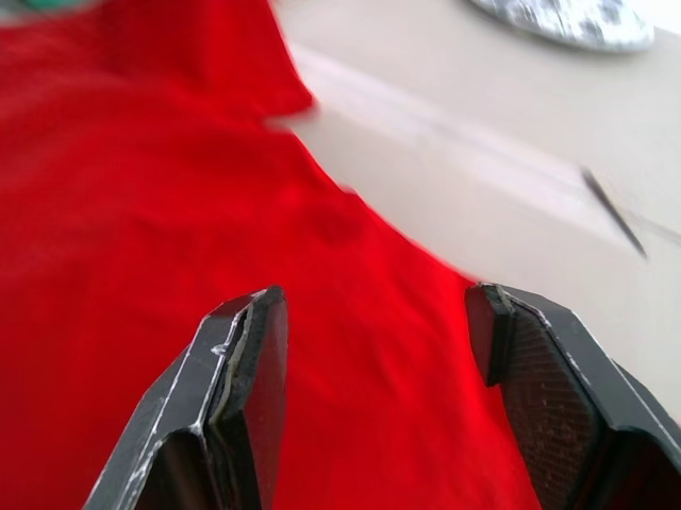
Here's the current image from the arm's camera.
Q1. Can you measure point <579, 495> to point <378, 389>? Answer in centimeters. Number only.
A1. 7.6

Q2. Can you measure point <631, 226> to point <342, 177>? Answer in centimeters. Number only.
A2. 16.3

Q3. Can you measure point <313, 185> to point <624, 269>? Answer in centimeters. Number only.
A3. 16.3

Q4. what is distance of point <313, 185> to the camera
Answer in centimeters. Number only.
A4. 20.9

Q5. At what distance from the camera does point <631, 226> appear? Answer in centimeters. Number only.
A5. 22.8

Q6. Which one is more in the foreground, point <398, 224> or point <579, 495>?
A6. point <579, 495>

